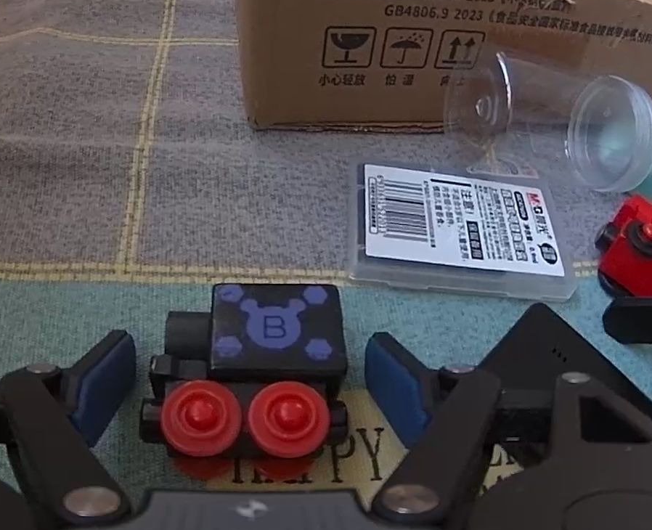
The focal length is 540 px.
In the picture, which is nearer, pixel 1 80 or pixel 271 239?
pixel 271 239

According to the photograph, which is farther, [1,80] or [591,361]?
[1,80]

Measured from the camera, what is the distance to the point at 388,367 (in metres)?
0.13

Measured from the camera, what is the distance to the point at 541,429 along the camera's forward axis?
9.5cm

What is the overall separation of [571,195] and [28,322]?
228 millimetres

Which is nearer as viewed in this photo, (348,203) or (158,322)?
(158,322)

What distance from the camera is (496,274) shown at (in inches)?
7.26

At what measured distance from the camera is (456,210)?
7.83 inches

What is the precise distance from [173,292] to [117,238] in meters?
0.03

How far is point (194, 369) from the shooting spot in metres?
0.13

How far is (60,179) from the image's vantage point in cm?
19.3

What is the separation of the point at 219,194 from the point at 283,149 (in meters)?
0.04

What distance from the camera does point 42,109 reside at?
0.21 m

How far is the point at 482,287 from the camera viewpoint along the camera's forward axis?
18.5cm

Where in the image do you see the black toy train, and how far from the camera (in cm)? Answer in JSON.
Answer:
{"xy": [250, 374], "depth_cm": 12.9}

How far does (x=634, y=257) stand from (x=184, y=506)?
7.22 inches

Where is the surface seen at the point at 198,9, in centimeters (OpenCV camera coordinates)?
(-7.1, -14.8, 28.3)

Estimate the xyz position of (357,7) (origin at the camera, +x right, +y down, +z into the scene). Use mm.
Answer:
(14, -93, 182)
